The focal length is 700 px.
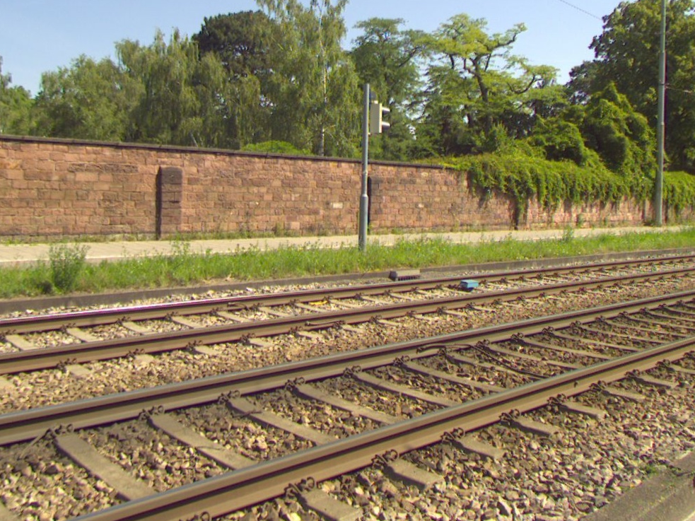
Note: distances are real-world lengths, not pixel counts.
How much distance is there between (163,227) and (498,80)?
3812cm

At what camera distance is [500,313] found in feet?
30.6

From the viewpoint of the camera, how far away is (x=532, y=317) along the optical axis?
9.17 metres

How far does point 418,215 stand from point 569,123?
12158 mm

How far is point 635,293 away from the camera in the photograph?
11682 millimetres

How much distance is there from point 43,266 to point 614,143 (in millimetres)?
28874

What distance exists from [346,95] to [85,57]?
41911mm

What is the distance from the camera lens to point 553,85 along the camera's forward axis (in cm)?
5092

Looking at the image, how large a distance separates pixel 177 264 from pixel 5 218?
18.2 ft

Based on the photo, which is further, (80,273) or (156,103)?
(156,103)

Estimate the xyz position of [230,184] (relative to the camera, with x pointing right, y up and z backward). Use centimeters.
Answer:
(-287, 177, -1688)

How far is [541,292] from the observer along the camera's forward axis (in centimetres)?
1129

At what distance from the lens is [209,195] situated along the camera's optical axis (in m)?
16.5

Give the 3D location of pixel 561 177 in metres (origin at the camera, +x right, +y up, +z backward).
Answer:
(8.08, 3.08, -27.52)

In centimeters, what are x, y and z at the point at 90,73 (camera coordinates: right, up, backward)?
(-2319, 1618, -6061)

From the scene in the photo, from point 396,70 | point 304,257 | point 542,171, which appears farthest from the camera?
point 396,70

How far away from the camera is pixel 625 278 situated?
13.4m

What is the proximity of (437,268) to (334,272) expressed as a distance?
2.58 meters

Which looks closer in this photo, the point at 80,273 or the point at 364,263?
the point at 80,273

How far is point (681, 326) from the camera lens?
912 cm

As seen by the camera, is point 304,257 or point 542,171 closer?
point 304,257

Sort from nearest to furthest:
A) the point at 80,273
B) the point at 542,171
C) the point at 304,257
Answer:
the point at 80,273 → the point at 304,257 → the point at 542,171

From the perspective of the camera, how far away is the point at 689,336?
27.9ft
